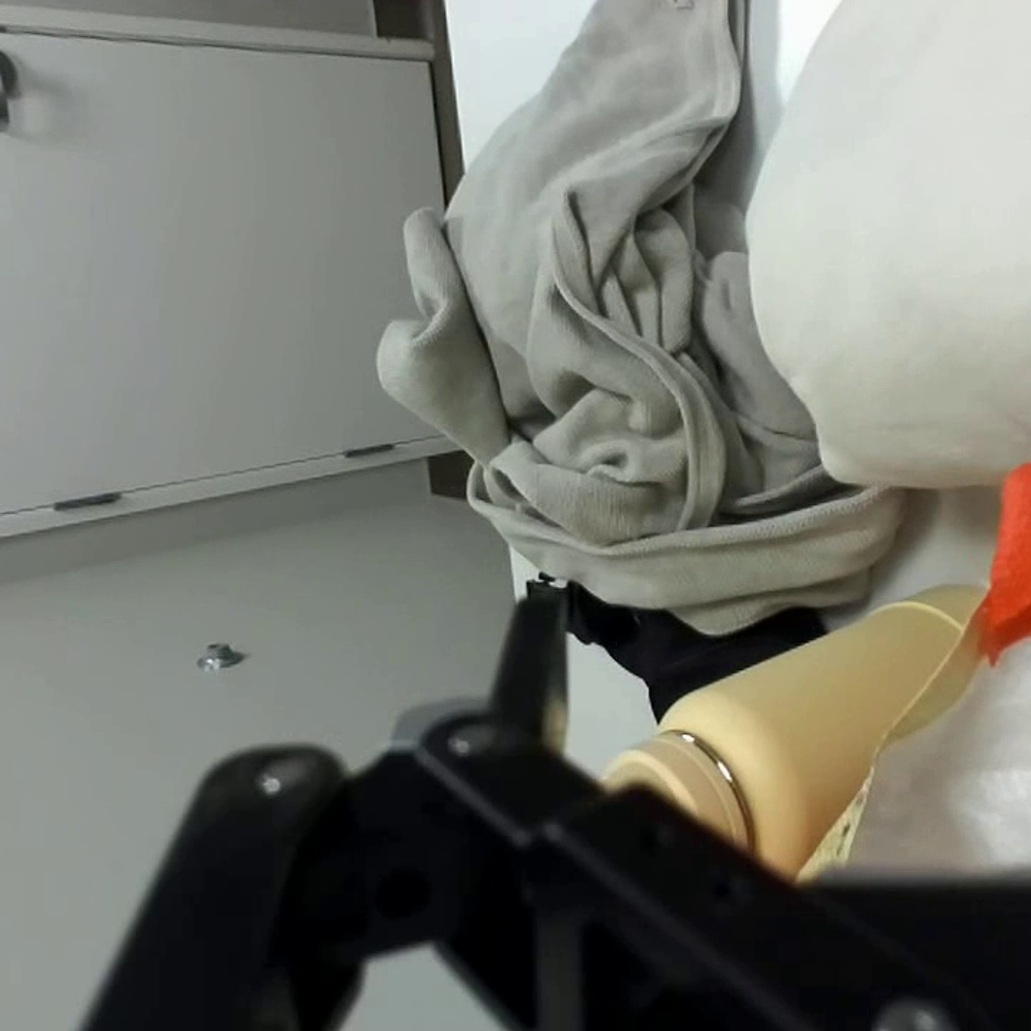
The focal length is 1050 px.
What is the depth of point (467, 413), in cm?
64.6
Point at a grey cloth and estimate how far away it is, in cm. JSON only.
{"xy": [579, 360], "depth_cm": 55.4}
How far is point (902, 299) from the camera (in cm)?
38.1
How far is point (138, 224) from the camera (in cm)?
231.0
